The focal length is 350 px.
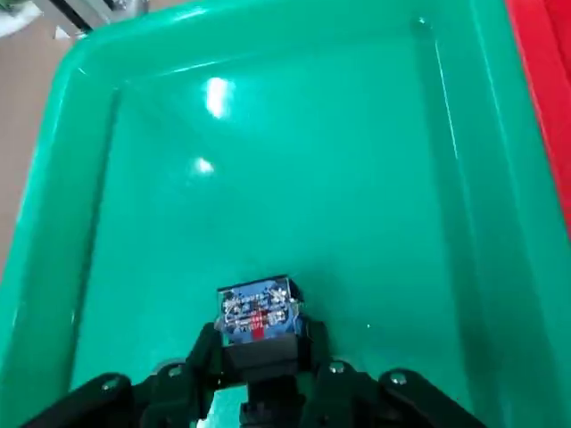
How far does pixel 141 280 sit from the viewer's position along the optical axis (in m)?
0.19

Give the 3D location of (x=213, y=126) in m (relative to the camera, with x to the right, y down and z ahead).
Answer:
(-0.045, -0.055, 0.213)

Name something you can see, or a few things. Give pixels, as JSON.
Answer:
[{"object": "clear-cased circuit module", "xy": [259, 309]}]

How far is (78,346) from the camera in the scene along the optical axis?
0.19 metres

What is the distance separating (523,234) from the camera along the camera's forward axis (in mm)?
128

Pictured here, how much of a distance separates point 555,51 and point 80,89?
0.26m

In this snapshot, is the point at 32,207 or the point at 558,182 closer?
the point at 558,182

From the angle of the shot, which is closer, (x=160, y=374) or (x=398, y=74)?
(x=160, y=374)

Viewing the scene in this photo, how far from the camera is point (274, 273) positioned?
0.17 metres

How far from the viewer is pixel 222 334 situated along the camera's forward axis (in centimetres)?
13.8

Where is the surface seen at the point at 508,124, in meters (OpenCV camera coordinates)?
(0.091, -0.037, 0.140)

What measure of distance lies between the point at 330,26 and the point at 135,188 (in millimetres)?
155

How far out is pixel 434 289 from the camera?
0.501ft

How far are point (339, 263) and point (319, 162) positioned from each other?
56 millimetres

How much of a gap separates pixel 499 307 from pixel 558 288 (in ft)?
0.08

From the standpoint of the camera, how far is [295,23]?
20.6cm

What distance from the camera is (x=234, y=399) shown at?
16.1 centimetres

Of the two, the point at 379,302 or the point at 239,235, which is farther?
the point at 239,235
